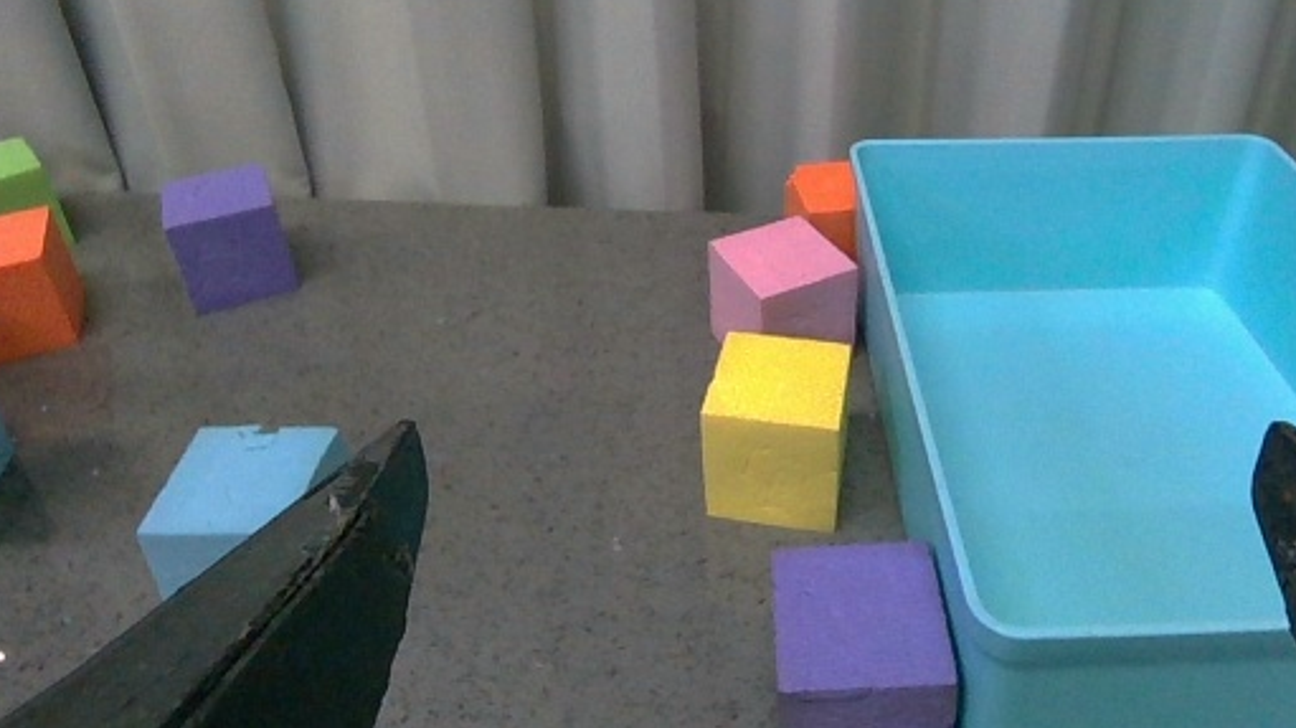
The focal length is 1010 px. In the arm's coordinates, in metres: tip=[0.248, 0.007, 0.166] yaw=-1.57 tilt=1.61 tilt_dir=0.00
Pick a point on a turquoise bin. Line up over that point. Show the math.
Turquoise bin: at (1142, 719)
Going straight down, the gripper lands: below the image
Gap right in the image ≈ 0.113 m
Gap up in the image ≈ 0.129 m
Image right, in the arm's axes = (cos(yaw), sin(yaw)) = (cos(-1.57), sin(-1.57)) = (0.001, -1.000)
Image up, in the arm's axes = (-sin(yaw), cos(yaw)) = (1.000, 0.001)
Move = gap right × image right + gap up × image up = 0.113 × (0.001, -1.000) + 0.129 × (1.000, 0.001) = (0.129, -0.113) m
New position = tip + move = (0.248, 0.007) + (0.129, -0.113) = (0.377, -0.106) m
Distance to move = √(0.129² + (-0.113)²) = 0.171 m
Already lined up (within 0.02 m)? 0.171 ≥ 0.02, so no
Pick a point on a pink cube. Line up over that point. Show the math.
Pink cube: at (784, 282)
Going straight down, the gripper lands: below the image
Gap right in the image ≈ 0.009 m
Gap up in the image ≈ 0.361 m
Image right, in the arm's axes = (cos(yaw), sin(yaw)) = (cos(-1.57), sin(-1.57)) = (0.001, -1.000)
Image up, in the arm's axes = (-sin(yaw), cos(yaw)) = (1.000, 0.001)
Move = gap right × image right + gap up × image up = 0.009 × (0.001, -1.000) + 0.361 × (1.000, 0.001) = (0.361, -0.009) m
New position = tip + move = (0.248, 0.007) + (0.361, -0.009) = (0.609, -0.002) m
Distance to move = √(0.361² + (-0.009)²) = 0.361 m
Already lined up (within 0.02 m)? 0.361 ≥ 0.02, so no
